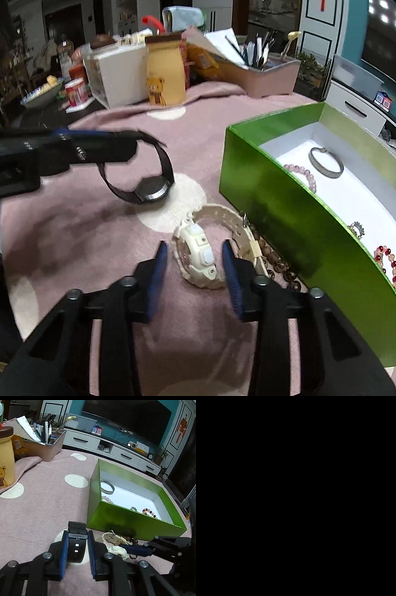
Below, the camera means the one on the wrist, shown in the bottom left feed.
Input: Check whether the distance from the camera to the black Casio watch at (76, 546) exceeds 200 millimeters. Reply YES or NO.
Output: NO
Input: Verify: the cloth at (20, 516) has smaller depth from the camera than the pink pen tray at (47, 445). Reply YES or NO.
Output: YES
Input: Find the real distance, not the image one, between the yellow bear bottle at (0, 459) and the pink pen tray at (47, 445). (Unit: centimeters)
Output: 19.0 centimeters
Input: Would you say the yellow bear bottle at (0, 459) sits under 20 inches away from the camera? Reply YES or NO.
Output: YES
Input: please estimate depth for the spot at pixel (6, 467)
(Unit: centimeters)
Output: 18.3 centimeters
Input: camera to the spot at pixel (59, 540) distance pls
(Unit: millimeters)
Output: 180 millimeters
